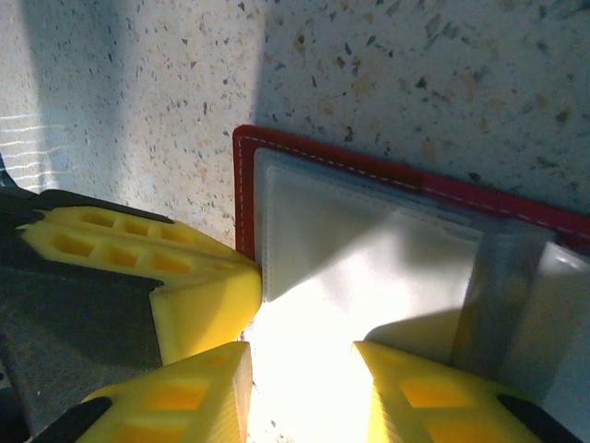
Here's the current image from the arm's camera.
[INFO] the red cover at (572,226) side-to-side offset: 4 cm to the right
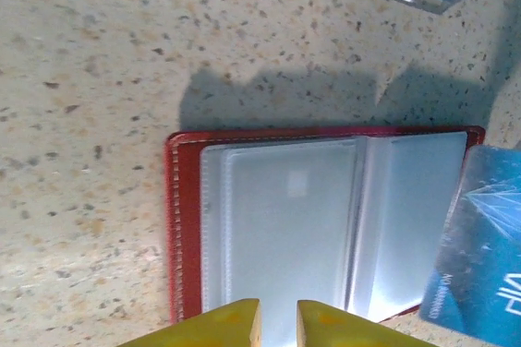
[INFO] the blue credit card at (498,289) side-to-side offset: 9 cm to the right
